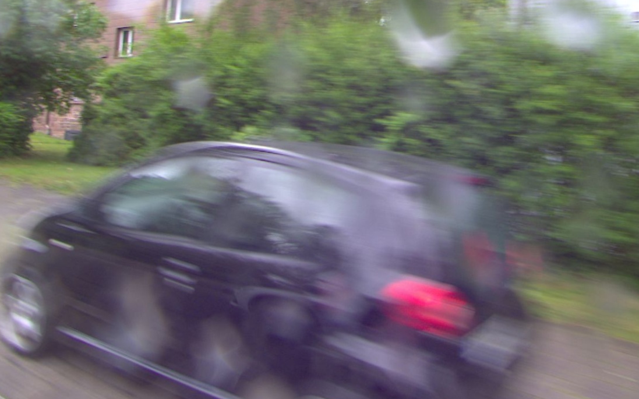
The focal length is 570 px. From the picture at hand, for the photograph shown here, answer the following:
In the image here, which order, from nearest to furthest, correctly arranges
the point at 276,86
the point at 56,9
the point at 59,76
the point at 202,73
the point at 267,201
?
the point at 267,201 → the point at 276,86 → the point at 202,73 → the point at 56,9 → the point at 59,76

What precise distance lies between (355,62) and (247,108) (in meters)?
2.32

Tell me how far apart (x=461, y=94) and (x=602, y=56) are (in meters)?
1.77

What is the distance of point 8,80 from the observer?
14.0m

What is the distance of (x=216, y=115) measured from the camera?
10.1 metres

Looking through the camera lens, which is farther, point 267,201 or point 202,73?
point 202,73

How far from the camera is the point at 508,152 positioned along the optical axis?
21.9ft

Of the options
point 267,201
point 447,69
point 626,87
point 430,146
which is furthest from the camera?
point 430,146

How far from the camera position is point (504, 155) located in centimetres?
674

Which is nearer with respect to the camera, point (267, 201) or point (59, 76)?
point (267, 201)

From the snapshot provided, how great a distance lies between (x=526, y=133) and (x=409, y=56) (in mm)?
2222

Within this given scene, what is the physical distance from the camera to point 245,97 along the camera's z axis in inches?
366

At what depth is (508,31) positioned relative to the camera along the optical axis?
22.0 feet

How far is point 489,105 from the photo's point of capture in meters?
7.14

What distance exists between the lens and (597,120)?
5.96 meters

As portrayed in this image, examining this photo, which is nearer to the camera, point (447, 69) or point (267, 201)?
point (267, 201)

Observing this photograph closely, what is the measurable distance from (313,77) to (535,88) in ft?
10.8

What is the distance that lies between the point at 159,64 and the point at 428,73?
522 centimetres

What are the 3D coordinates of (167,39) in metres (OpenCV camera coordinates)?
(-3.15, -3.22, 12.24)

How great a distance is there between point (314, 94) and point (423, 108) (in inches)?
62.8

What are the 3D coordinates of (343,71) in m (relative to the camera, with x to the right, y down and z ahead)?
(0.36, -1.80, 8.34)

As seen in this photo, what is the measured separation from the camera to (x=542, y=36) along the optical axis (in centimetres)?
652

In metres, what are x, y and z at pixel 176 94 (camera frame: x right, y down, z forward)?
(-2.51, -1.80, 10.40)
